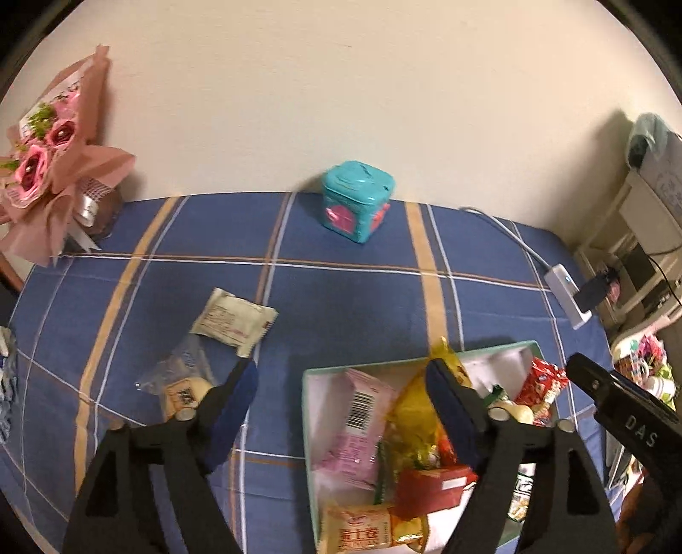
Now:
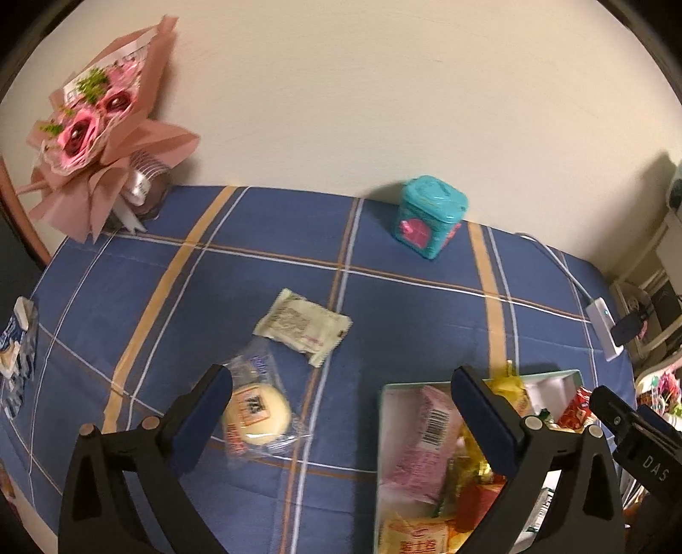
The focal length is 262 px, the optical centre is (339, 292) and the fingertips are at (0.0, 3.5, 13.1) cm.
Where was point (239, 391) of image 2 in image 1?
[170, 384]
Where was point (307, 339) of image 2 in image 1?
[234, 332]
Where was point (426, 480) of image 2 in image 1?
[356, 466]
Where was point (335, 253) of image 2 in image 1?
[264, 248]
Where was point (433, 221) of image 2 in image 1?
[354, 204]
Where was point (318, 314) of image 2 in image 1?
[243, 308]
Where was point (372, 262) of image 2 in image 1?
[300, 253]
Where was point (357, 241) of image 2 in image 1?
[286, 234]
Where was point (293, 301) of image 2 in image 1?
[222, 299]
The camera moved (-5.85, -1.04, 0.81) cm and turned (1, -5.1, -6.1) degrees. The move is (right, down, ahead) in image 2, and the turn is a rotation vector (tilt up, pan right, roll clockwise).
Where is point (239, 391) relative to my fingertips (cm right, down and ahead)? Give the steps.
Match in image 1: (170, 384)
Lens distortion: too large to triangulate
Depth by eye: about 19.1 cm
Right of the camera: about -8.2 cm
Down from the camera: about 8.0 cm
Offset = (right, down, depth) - fingertips = (-8.2, 8.0, 19.1) - (0.0, 3.5, 13.1) = (-8.2, 4.5, 6.0) cm
Would the fingertips close on that exact spot? no
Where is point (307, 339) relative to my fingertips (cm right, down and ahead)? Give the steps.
Match in image 1: (234, 332)
Lens distortion: too large to triangulate
Depth by eye: about 25.4 cm
Right of the camera = (x - centre x) * depth / focal length = (307 - 339) * 25.4 / 262 = -3.1 cm
Down from the camera = (y - centre y) * depth / focal length = (339 - 292) * 25.4 / 262 = 4.6 cm
Offset = (right, down, depth) - fingertips = (-3.1, 4.6, 25.4) - (0.0, 3.5, 13.1) = (-3.1, 1.1, 12.3) cm
Would the fingertips close on that exact spot? no
